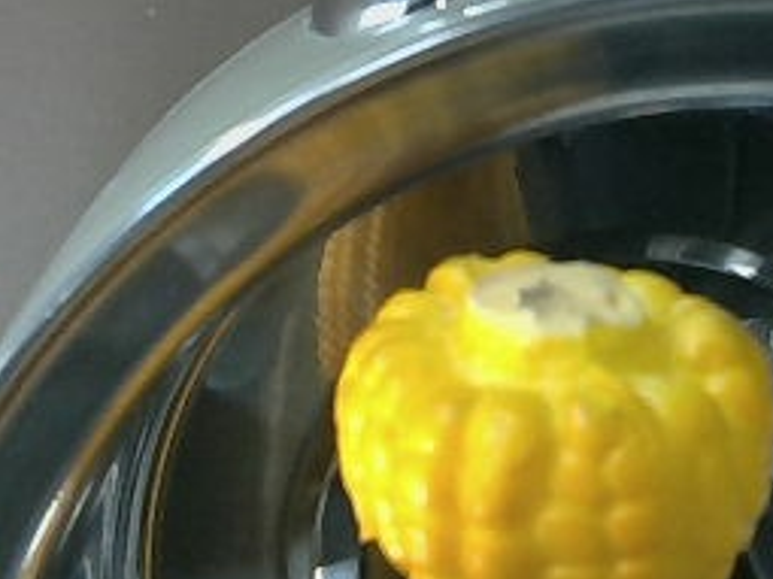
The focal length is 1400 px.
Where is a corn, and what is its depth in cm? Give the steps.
Pixel: (559, 428)
Endpoints: (383, 548), (741, 548)
Span in the image = 741 - 383 = 358 px
Physical span ≈ 3.6 cm
Depth = focal length * physical span / span in the image = 1400 * 3.6 / 358 = 14.1 cm
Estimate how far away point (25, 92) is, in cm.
30.2
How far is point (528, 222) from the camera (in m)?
0.257
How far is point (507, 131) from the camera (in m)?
0.177
